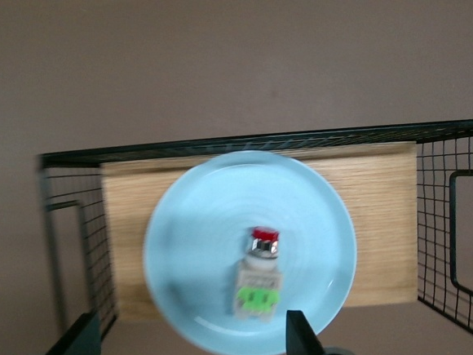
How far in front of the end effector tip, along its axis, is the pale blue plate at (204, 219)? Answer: 11.8 cm.
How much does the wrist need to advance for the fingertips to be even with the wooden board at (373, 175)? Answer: Around 12.2 cm forward.
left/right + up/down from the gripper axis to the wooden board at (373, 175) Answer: The sideways and vertical offset from the gripper's axis to the wooden board at (373, 175) is 15.1 cm right and 7.3 cm up.
